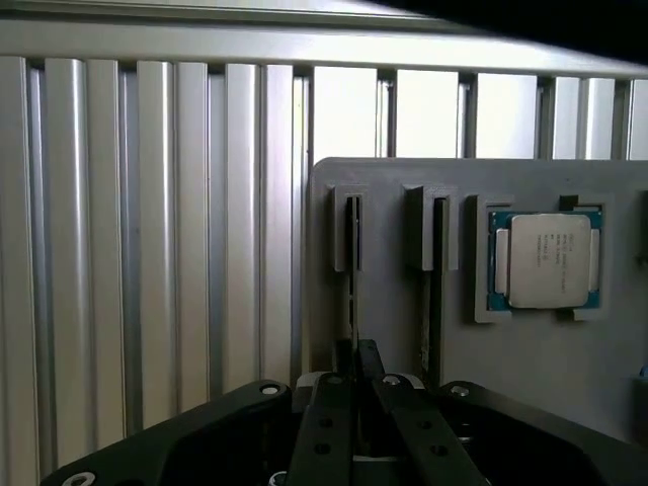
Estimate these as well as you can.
### Work out how far the spot at (580, 418) is from the spot at (122, 400). Give it in millimeters. A rough figure will do.
The 3D distance between the spot at (580, 418) and the spot at (122, 400) comes to 225 mm.

### Work out how far the spot at (197, 195) is from the spot at (176, 309). Give it in millimeters. A rough figure will do.
The 3D distance between the spot at (197, 195) and the spot at (176, 309) comes to 55 mm.

### Work out how far the spot at (151, 291) is from the spot at (49, 420). Give it in millimeters. A rough figure will do.
The 3D distance between the spot at (151, 291) and the spot at (49, 420) comes to 79 mm.

### Please report the distance between the lens and the spot at (541, 94). Give it in millimeters. A rough figure will do.
Seen from the camera, the spot at (541, 94) lies at a depth of 197 mm.

